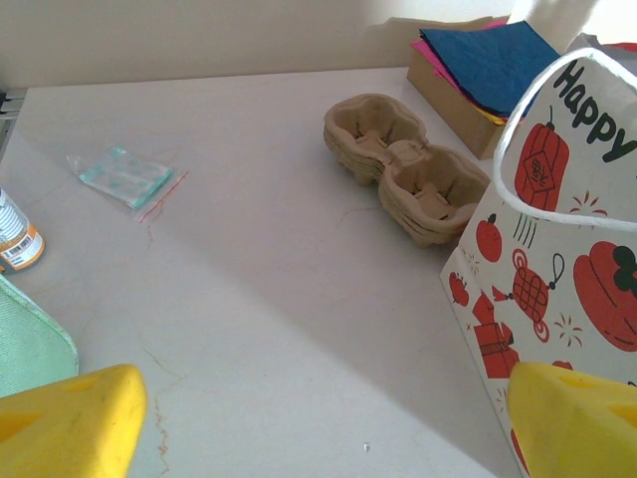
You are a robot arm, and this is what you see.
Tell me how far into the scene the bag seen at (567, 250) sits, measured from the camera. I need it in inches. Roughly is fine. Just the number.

9

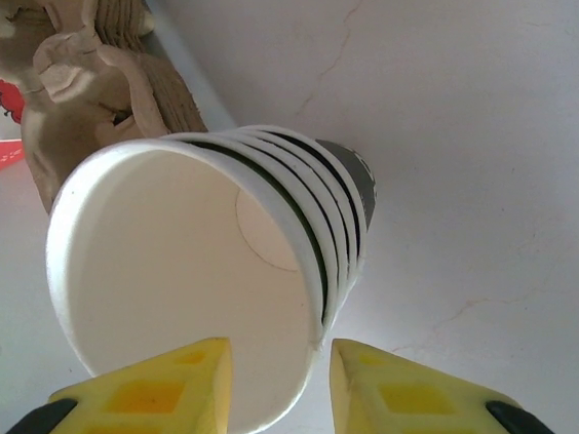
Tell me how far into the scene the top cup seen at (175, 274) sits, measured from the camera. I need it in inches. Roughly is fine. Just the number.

6

